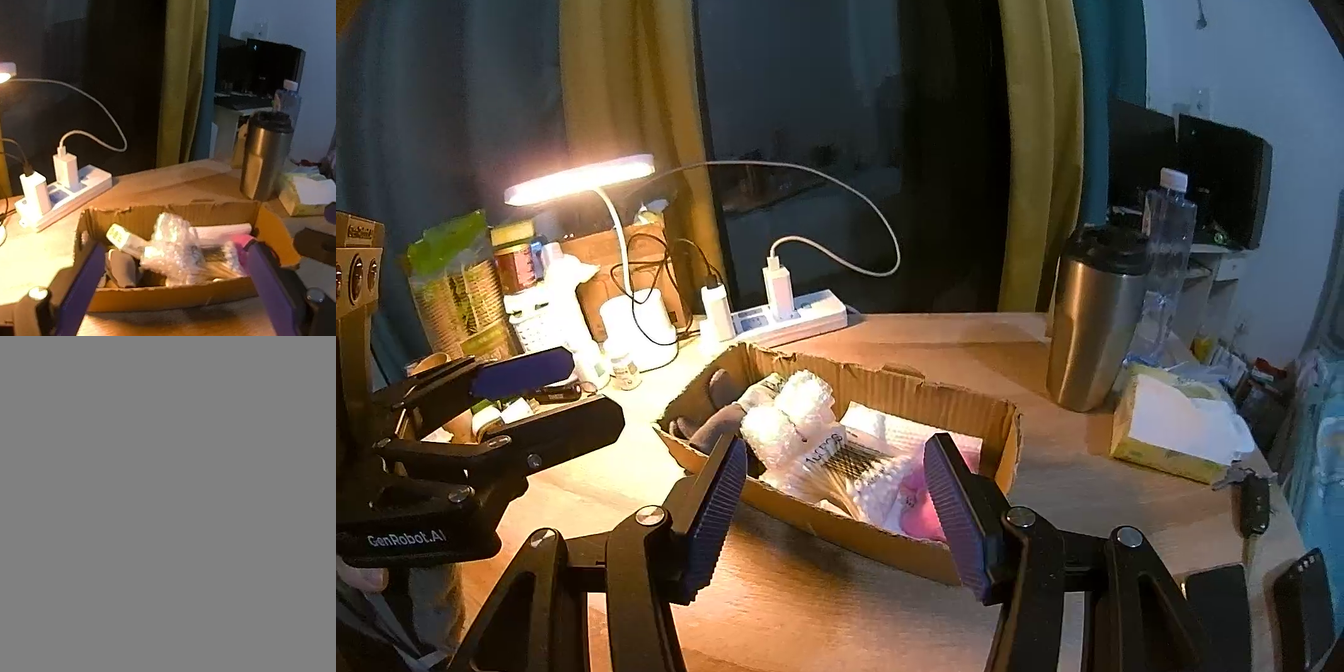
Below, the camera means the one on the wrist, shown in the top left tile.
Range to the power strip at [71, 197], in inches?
15.7 inches
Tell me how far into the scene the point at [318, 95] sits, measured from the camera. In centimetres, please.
172.1 centimetres
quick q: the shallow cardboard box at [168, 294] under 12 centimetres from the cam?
no
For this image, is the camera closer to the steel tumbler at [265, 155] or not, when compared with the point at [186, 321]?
no
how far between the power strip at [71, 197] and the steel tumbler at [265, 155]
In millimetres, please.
349 millimetres
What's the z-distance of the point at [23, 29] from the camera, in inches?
21.4 inches
